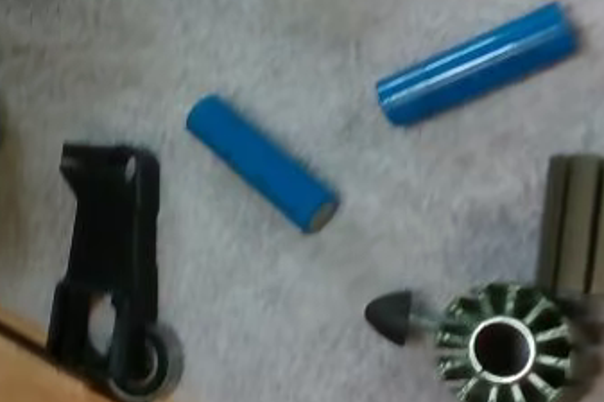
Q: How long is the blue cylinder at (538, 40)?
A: approximately 6.5 centimeters
